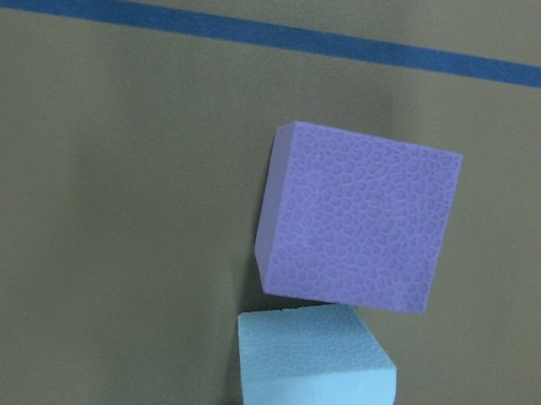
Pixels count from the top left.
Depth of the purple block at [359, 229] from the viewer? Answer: 0.135 metres
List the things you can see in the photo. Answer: Purple block, light blue block, dark blue stripe, grayish surface
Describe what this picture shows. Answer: A purple block with a textured surface and a light blue block sit close together on a grayish surface that has a dark blue stripe across it.
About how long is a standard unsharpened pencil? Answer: A standard unsharpened pencil is about 19 centimeters long.
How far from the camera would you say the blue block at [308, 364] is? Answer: 0.151 metres
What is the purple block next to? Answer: A light blue block
